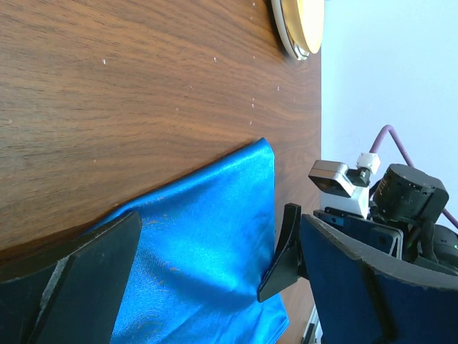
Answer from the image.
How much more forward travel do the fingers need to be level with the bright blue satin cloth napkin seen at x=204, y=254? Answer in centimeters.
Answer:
1.7 cm.
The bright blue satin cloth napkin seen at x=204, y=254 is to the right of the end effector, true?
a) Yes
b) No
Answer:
b
